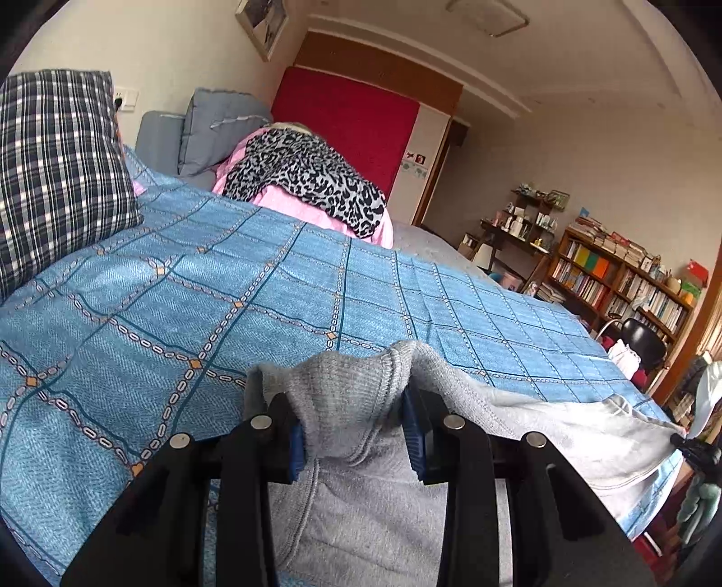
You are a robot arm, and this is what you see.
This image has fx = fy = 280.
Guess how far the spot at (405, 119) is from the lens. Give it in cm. 311.6 cm.
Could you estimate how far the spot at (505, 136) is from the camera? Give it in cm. 359.7 cm.
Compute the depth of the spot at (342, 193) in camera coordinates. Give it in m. 1.067 m.
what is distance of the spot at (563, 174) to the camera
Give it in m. 2.490 m.
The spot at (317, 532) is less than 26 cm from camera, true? Yes.
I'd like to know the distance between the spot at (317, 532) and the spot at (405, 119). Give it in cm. 397.1 cm.
